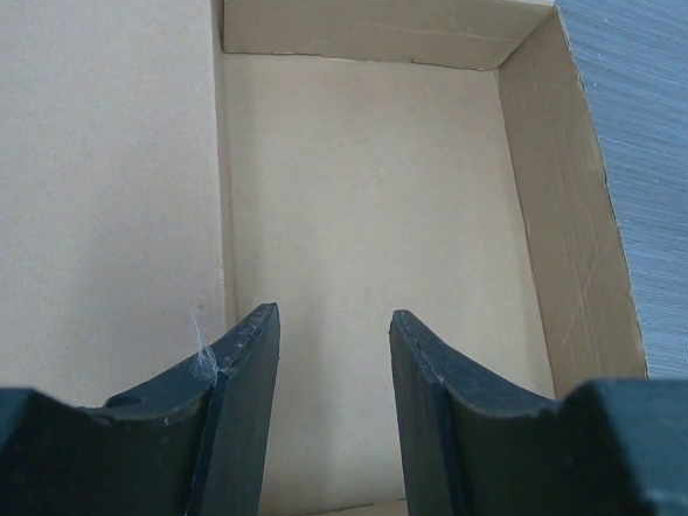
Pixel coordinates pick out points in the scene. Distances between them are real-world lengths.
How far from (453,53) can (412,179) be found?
3.38 inches

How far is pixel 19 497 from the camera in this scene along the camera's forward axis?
3.4cm

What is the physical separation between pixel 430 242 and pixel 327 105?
101mm

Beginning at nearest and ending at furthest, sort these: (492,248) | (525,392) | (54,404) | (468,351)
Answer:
1. (54,404)
2. (525,392)
3. (468,351)
4. (492,248)

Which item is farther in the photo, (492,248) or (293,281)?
(492,248)

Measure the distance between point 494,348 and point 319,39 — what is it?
0.671 feet

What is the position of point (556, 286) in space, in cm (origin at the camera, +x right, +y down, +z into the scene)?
(12.2, 1.6, 26.3)

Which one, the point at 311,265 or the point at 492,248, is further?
the point at 492,248

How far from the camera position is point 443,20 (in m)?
0.256

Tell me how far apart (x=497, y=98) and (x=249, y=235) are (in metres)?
0.190

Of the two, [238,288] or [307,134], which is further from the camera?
[307,134]

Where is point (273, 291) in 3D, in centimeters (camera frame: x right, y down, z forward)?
(-3.6, 1.7, 23.7)

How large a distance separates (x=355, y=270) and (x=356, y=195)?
44 millimetres

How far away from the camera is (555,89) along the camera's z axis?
25.8 cm

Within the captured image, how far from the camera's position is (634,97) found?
339 mm

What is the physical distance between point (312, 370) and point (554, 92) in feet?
0.670

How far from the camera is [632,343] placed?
0.720 ft

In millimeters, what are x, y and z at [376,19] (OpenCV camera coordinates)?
(18, -132, 252)

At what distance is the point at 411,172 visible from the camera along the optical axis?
0.275 m

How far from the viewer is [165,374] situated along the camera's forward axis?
0.089 metres

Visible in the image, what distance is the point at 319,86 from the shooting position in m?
0.272

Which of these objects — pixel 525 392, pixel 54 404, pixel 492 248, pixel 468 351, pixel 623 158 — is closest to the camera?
pixel 54 404

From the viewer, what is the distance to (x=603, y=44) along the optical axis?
13.52 inches
